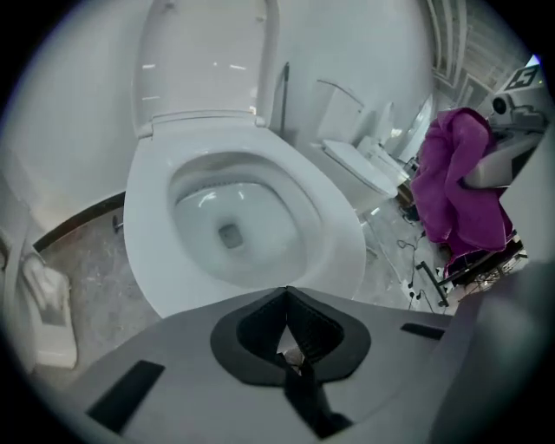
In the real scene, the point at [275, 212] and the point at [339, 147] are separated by 58 cm, point to point.
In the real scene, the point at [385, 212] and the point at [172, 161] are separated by 178 cm, point to point.
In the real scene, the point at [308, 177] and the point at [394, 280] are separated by 103 cm, point to point.
